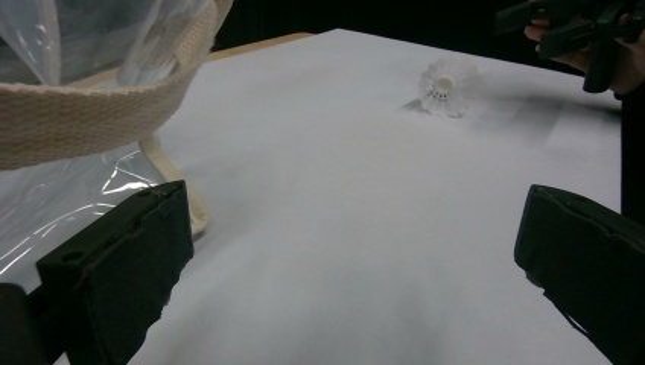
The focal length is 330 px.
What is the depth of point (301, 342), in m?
0.151
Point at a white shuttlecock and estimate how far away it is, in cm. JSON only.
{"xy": [451, 79], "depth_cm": 35.9}
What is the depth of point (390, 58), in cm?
53.4
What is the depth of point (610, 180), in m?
0.277
